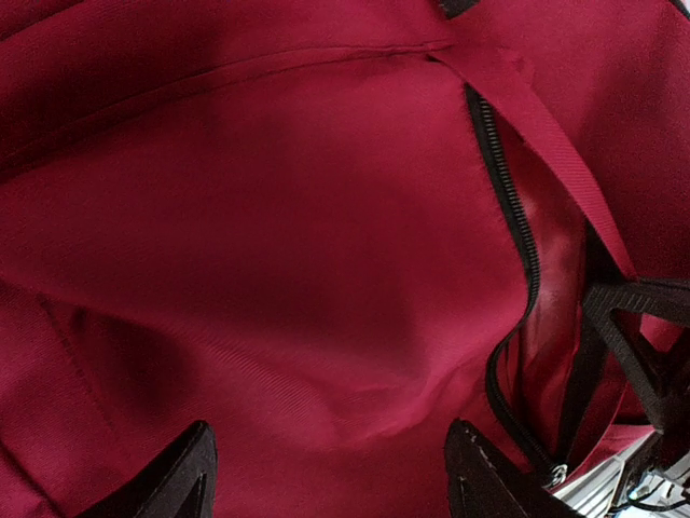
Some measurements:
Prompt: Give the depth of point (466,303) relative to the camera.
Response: 0.132 meters

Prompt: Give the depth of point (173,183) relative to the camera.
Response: 0.097 meters

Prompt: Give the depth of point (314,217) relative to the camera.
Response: 0.113 meters

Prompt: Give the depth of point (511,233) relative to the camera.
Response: 0.140 meters

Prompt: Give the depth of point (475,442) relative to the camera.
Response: 0.077 meters

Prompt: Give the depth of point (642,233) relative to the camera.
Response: 0.140 meters

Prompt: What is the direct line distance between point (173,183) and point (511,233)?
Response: 0.127 meters

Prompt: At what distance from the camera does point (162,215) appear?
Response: 0.096 meters

